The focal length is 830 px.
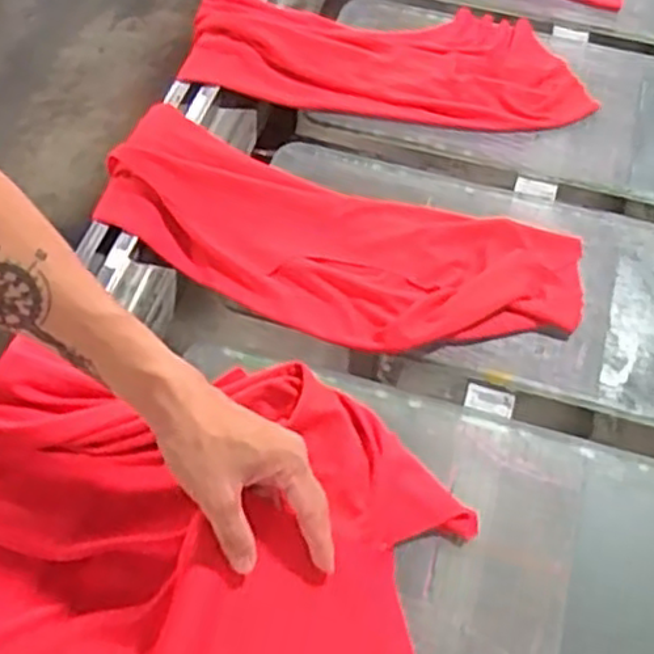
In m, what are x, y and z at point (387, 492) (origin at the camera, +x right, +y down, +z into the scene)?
(0.045, 0.121, 0.631)

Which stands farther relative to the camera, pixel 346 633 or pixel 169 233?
pixel 169 233

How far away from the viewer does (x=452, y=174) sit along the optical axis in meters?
0.83

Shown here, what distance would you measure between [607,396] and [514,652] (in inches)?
8.49

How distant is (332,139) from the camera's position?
2.811ft

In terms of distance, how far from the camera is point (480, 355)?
0.71 metres

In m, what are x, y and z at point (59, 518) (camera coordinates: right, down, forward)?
(-0.194, 0.137, 0.623)

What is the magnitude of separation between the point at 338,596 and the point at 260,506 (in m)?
0.08

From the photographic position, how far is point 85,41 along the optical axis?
6.789ft

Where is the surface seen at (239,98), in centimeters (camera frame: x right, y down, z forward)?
(-9.1, -23.8, 84.6)

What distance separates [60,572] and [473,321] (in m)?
0.37

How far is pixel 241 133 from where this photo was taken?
2.828ft

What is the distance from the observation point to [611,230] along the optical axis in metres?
0.79

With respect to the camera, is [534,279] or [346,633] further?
[534,279]

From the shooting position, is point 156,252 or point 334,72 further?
point 334,72

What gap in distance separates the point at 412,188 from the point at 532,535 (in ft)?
1.09

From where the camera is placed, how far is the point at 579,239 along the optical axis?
767 millimetres

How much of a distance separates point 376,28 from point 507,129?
0.705 feet

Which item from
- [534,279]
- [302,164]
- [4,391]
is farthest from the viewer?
[302,164]

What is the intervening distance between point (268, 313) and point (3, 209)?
281 mm

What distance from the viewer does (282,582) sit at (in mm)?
592

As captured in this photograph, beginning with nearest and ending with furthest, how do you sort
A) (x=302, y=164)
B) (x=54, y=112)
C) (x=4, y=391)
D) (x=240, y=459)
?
(x=240, y=459) < (x=4, y=391) < (x=302, y=164) < (x=54, y=112)

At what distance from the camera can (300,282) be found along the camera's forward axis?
2.401 feet
